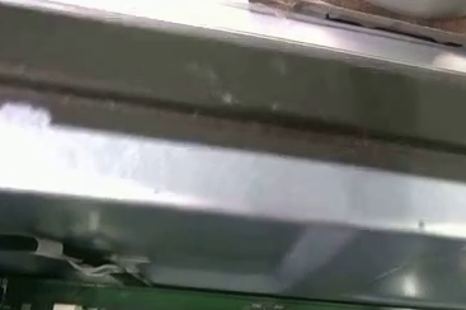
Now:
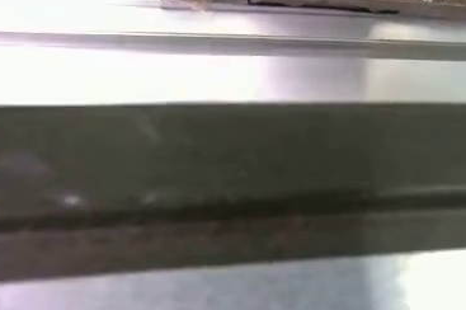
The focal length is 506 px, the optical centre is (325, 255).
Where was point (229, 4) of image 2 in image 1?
[309, 16]
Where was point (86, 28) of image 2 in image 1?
[181, 18]
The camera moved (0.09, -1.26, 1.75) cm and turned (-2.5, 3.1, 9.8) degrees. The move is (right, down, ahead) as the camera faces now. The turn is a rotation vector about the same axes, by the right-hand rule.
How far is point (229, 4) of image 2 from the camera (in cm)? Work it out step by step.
Match in image 1: (309, 16)
Lens distortion: small
Without the rotation = (309, 16) rotated by (2.5, -3.1, -9.8) degrees = (237, -4)
Shift in x = 237 − 229 = 8 px, too small to triangulate
Estimated depth ≈ 22.9 cm
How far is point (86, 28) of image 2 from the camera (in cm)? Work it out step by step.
Match in image 1: (181, 18)
Lens distortion: small
Without the rotation = (181, 18) rotated by (2.5, -3.1, -9.8) degrees = (106, 17)
Shift in x = 106 − 86 = 20 px
Pixels from centre = 106 − 325 = -219 px
Depth = (focal length × move right − pixels from centre × move ahead) ÷ shift = (506 × 0.09 − (-219) × 1.75) ÷ 20 = (45.54 − (-383.25)) ÷ 20 = 428.79 ÷ 20 = 21.4 cm
